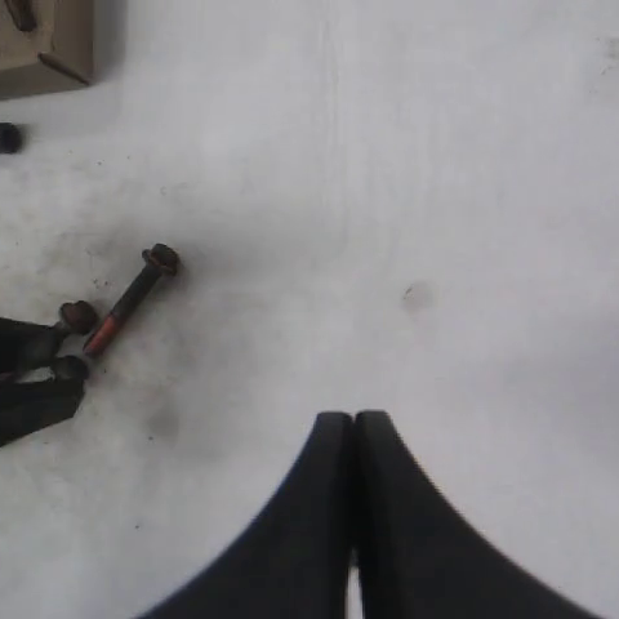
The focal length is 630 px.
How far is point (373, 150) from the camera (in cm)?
32.7
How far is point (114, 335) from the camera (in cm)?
35.0
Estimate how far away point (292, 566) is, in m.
0.068
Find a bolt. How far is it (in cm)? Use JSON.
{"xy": [161, 258], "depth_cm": 33.8}
